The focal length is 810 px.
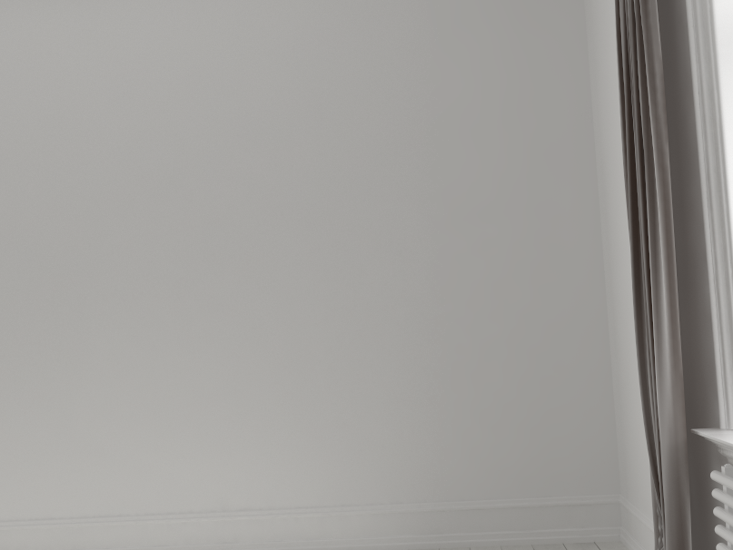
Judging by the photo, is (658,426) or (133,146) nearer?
(658,426)

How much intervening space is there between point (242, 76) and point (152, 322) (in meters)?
1.30

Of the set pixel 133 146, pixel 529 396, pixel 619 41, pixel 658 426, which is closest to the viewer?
pixel 658 426

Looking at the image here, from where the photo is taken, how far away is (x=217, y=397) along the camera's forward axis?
3919 mm

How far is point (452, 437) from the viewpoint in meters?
3.81

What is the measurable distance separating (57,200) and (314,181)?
1.30 meters

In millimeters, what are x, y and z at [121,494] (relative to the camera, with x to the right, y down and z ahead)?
(-1204, 1077, 3922)

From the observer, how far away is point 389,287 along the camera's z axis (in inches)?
153

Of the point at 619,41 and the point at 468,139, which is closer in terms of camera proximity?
the point at 619,41

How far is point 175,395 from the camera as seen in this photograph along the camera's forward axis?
12.9 ft

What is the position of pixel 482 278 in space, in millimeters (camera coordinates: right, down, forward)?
(557, 16, 3856)

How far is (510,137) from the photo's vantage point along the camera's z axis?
12.8ft

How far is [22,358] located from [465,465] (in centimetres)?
226

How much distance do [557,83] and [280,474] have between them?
2.31 m

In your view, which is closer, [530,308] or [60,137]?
[530,308]

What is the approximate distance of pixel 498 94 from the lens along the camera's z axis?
12.9 ft

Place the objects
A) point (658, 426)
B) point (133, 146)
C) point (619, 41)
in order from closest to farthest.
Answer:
point (658, 426) → point (619, 41) → point (133, 146)

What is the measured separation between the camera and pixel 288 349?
12.8 feet

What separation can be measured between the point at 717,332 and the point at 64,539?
3.18m

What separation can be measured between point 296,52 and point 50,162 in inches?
53.5

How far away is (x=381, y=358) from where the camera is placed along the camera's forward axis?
3.87 m

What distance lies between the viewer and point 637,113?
8.39ft

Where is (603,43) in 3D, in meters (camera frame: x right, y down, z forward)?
(1.04, -1.02, 3.57)
